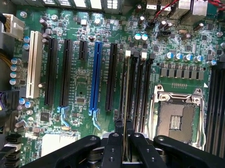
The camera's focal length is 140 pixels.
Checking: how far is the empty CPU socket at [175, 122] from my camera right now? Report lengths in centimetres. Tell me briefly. 19.1 cm.
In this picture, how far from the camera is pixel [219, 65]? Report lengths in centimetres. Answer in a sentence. Its depth is about 18.0 cm.
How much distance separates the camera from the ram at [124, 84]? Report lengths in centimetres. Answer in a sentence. It's about 18.9 cm away.
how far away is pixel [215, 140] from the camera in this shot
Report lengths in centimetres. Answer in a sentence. It's about 19.3 cm away.
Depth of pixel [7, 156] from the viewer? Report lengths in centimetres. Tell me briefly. 18.3 cm from the camera.
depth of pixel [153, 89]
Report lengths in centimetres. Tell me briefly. Maybe 19.1 cm.
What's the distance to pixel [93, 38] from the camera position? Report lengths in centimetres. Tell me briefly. Maybe 18.7 cm.
